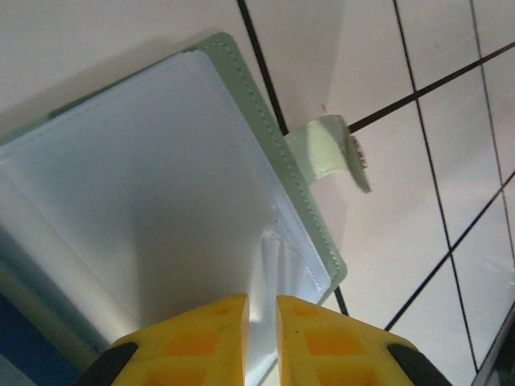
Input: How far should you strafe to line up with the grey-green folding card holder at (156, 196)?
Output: 28 millimetres to the left.
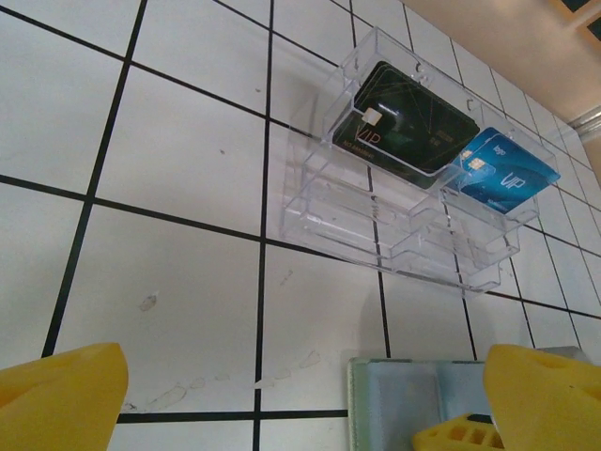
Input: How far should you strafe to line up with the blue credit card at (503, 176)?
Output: 156 millimetres to the right.
